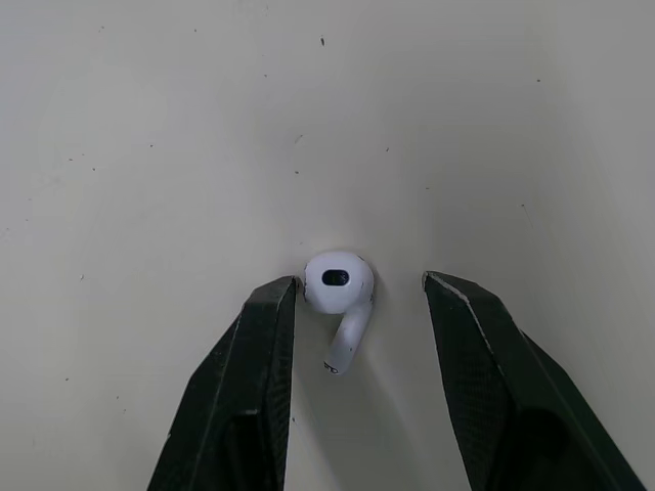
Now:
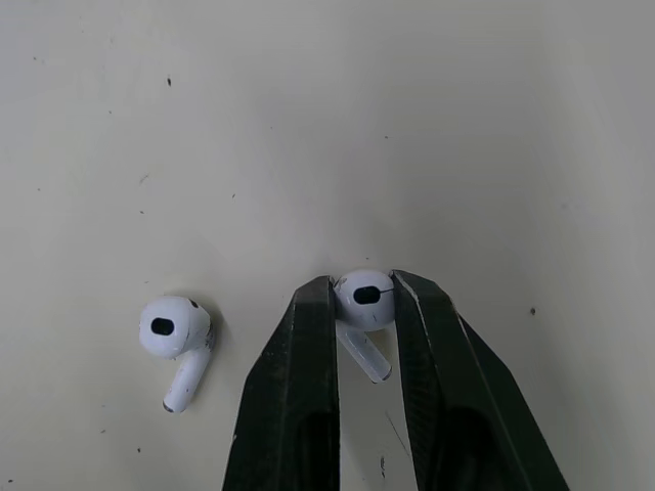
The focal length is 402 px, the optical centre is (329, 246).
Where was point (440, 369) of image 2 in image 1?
on the gripper
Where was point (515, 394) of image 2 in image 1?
on the gripper
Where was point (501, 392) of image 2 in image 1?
on the gripper
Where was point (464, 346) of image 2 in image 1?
on the gripper
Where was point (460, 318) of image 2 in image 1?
on the gripper
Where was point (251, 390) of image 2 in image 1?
on the gripper
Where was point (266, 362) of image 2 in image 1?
on the gripper
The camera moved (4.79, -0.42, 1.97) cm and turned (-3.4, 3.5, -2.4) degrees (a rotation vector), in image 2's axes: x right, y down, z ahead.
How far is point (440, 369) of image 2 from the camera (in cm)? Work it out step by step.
Match in image 1: it moves with the camera, so can't triangulate
Depth by eye ~ 6.5 cm
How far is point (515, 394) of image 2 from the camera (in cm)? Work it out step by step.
Match in image 1: it moves with the camera, so can't triangulate
Depth by eye ~ 6.4 cm
